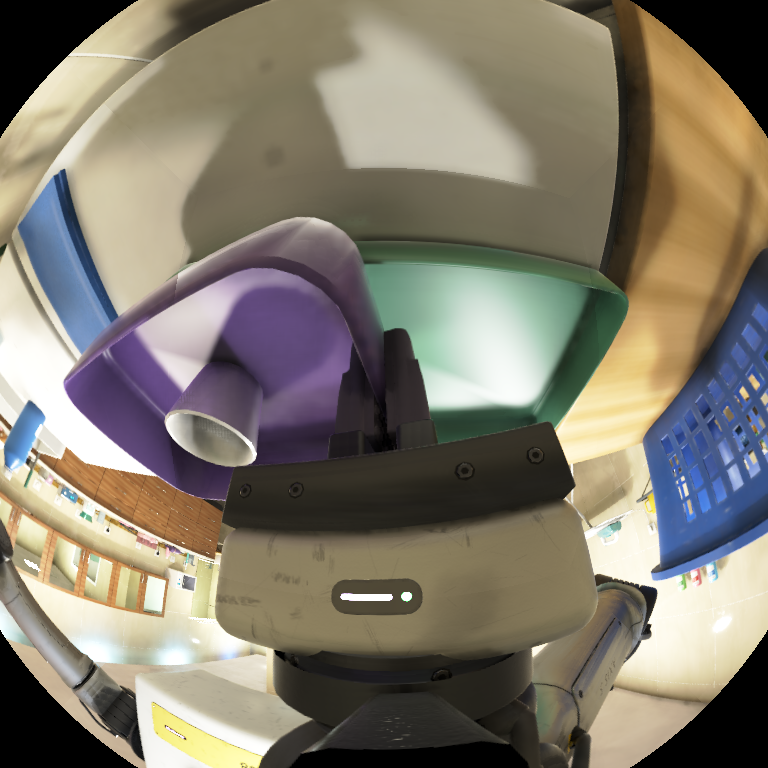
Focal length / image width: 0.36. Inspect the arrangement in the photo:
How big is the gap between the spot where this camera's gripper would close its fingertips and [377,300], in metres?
0.072

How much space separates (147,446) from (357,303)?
0.207 m

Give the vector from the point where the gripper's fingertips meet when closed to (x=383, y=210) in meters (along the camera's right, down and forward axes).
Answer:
(-0.002, -0.093, 0.011)

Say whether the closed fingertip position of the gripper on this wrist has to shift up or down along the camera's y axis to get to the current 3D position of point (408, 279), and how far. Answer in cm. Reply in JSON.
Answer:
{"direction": "up", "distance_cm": 5.9}

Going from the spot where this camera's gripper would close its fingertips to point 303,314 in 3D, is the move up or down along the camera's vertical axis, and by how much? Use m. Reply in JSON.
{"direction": "up", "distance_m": 0.022}

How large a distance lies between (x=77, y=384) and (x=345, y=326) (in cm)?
18.4

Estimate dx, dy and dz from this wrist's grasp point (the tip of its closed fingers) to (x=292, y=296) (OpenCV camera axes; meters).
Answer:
(-0.043, -0.029, -0.018)

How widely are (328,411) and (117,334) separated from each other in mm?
129

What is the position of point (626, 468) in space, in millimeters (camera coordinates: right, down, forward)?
(1898, 662, 1487)

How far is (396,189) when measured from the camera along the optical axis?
0.433ft

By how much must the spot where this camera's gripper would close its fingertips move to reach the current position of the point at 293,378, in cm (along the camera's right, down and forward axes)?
(-5.3, 0.7, 1.9)

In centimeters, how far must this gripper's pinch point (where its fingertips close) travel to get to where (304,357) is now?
4.5

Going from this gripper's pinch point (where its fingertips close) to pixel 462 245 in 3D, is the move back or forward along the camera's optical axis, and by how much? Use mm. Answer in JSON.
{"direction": "forward", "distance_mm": 20}

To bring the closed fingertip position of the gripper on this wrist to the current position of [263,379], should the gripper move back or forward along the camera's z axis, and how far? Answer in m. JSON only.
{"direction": "forward", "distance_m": 0.019}

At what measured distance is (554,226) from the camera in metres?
0.141

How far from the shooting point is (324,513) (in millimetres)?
60

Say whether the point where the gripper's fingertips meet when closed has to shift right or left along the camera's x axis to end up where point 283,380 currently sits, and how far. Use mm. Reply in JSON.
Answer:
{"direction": "left", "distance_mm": 60}

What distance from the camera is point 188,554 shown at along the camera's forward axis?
238.5 cm

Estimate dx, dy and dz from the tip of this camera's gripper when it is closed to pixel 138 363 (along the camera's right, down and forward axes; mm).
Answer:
(-170, -4, 4)

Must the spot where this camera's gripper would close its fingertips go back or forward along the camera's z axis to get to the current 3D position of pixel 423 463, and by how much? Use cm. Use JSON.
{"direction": "back", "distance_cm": 6.7}
